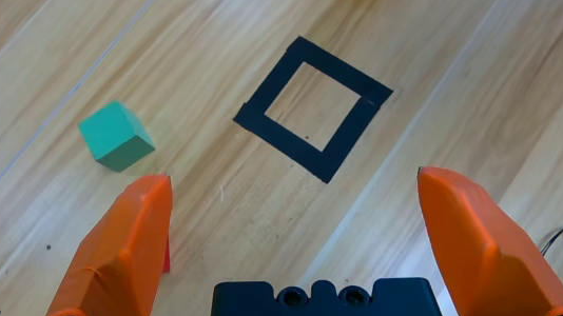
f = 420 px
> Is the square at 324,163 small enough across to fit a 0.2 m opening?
Yes
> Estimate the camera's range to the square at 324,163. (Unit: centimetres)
35.3 cm
